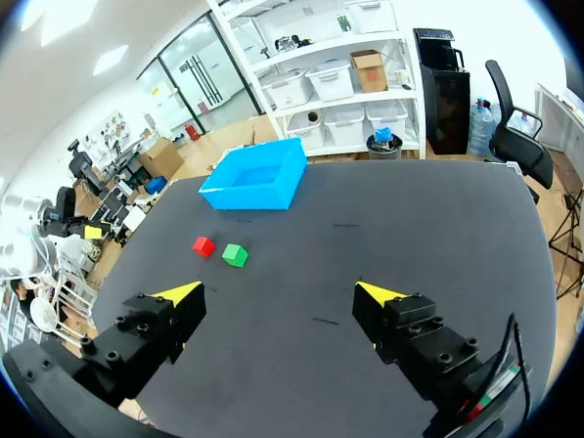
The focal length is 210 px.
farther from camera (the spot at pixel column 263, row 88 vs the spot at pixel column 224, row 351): the spot at pixel column 263, row 88
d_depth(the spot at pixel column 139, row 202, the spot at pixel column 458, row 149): 1.314 m
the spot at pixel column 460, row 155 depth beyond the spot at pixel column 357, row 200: 0.818 m
